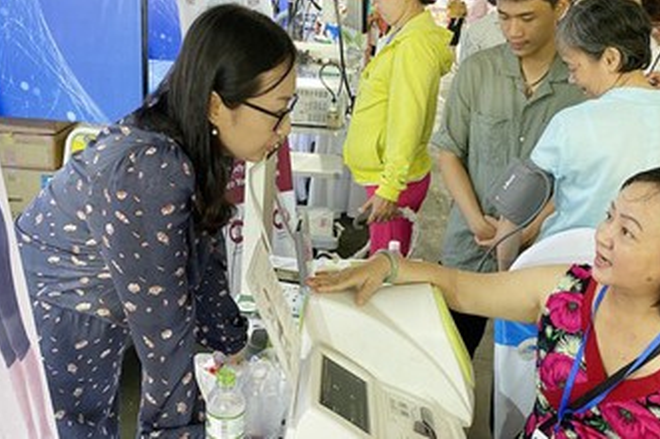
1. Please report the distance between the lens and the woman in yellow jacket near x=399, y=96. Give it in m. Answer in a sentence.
The photo places the woman in yellow jacket near x=399, y=96 at a depth of 3.14 m.
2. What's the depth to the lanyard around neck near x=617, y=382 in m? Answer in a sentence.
The camera is separated from the lanyard around neck near x=617, y=382 by 1.90 m.
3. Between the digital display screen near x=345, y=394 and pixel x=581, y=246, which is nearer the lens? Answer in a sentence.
Comparing pixel x=581, y=246 with the digital display screen near x=345, y=394, the nearer to the camera is the digital display screen near x=345, y=394.
